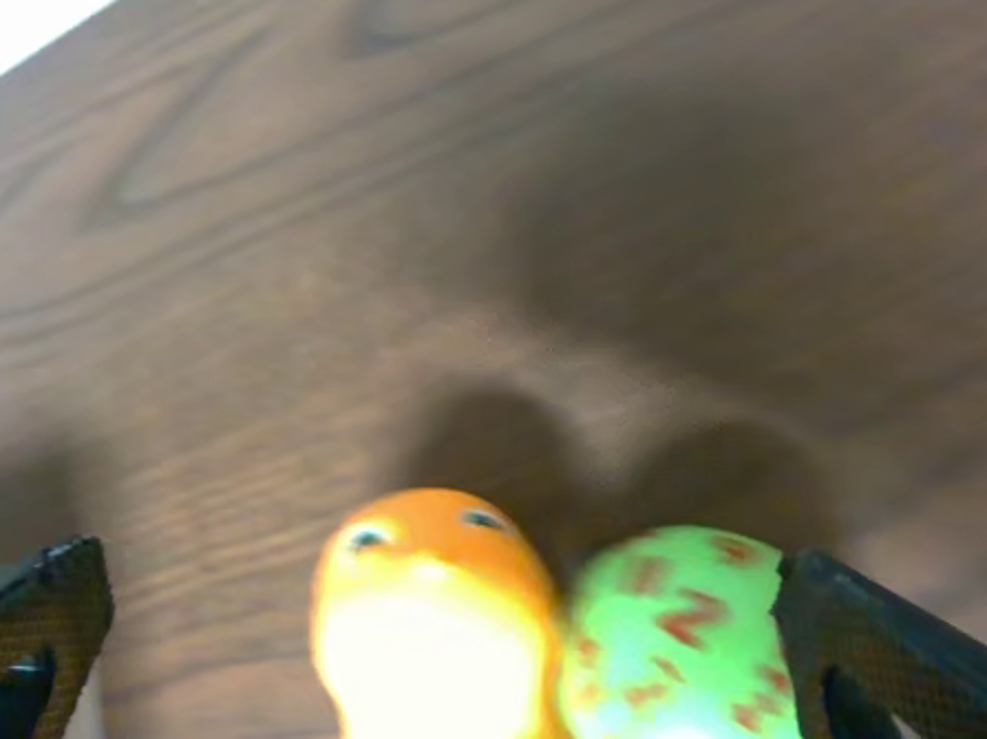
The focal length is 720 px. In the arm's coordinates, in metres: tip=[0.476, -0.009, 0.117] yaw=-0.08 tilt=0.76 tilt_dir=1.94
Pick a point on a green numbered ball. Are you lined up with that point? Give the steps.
Green numbered ball: at (672, 658)
Where the gripper would land if it went straight down: (600, 555)
Error right in the picture ≈ 0.024 m
Error up in the picture ≈ -0.015 m
Picture right, in the arm's axes = (cos(yaw), sin(yaw)) = (cos(-0.08), sin(-0.08)) = (0.997, -0.080)
Picture up, in the arm's axes = (-sin(yaw), cos(yaw)) = (0.080, 0.997)
Move = error right × picture right + error up × picture up = 0.024 × (0.997, -0.080) + (-0.015) × (0.080, 0.997) = (0.023, -0.017) m
Target = tip + move = (0.476, -0.009) + (0.023, -0.017) = (0.499, -0.026) m
Distance to move = √(0.023² + (-0.017)²) = 0.029 m
Lined up (within 0.02 m)? 0.029 ≥ 0.02, so no
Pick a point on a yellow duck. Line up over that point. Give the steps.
Yellow duck: at (436, 649)
Where the gripper would land if it went straight down: (600, 555)
Error right in the picture ≈ -0.025 m
Error up in the picture ≈ -0.017 m
Picture right, in the arm's axes = (cos(yaw), sin(yaw)) = (cos(-0.08), sin(-0.08)) = (0.997, -0.080)
Picture up, in the arm's axes = (-sin(yaw), cos(yaw)) = (0.080, 0.997)
Move = error right × picture right + error up × picture up = -0.025 × (0.997, -0.080) + (-0.017) × (0.080, 0.997) = (-0.026, -0.015) m
Target = tip + move = (0.476, -0.009) + (-0.026, -0.015) = (0.450, -0.024) m
Distance to move = √((-0.026)² + (-0.015)²) = 0.030 m
Already lined up (within 0.02 m)? 0.030 ≥ 0.02, so no
